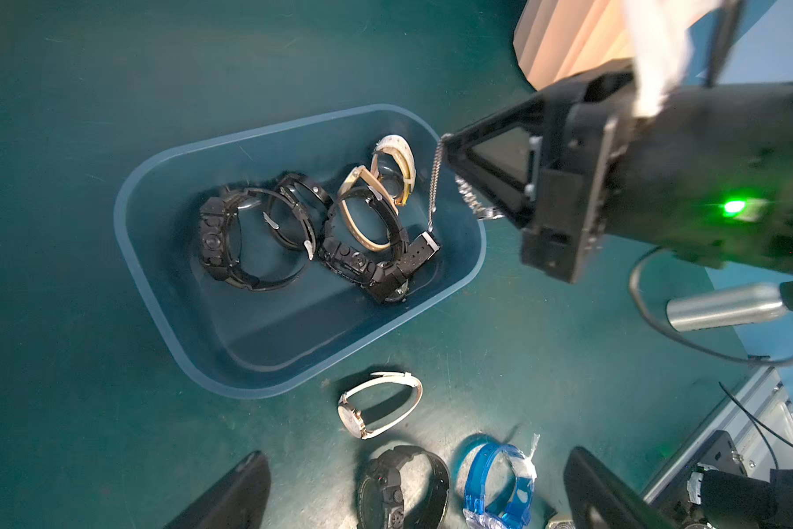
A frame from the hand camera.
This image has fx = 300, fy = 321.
Suppose the image were accidentally flipped left-to-right. On which side of centre would the blue-grey storage box at x=251, y=344 then be, right or left? right
Of the two upright gridlines in a rule-of-thirds overlay, which one, left or right, is more distant from the blue-grey storage box at x=251, y=344? right
